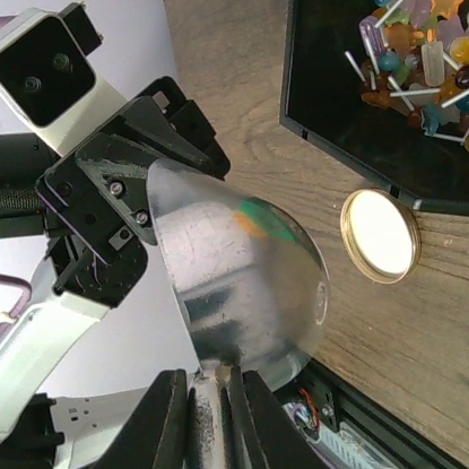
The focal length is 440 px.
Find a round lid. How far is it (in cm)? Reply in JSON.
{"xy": [380, 233], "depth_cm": 38.9}
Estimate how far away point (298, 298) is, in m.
0.106
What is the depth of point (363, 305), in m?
0.445
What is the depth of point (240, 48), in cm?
53.4
